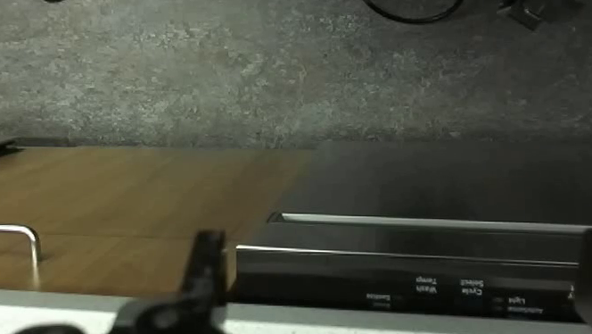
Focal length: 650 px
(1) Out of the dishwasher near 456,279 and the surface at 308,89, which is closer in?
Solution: That would be the dishwasher near 456,279.
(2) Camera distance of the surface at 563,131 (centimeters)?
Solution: About 123.4 centimeters.
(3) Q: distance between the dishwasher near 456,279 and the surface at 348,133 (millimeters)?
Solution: The distance is about 853 millimeters.
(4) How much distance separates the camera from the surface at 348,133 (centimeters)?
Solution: It's roughly 129.6 centimeters from the lens.
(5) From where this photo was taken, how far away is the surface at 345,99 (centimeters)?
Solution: Roughly 128.4 centimeters from the viewpoint.
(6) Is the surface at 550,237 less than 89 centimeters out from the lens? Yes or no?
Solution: Yes.
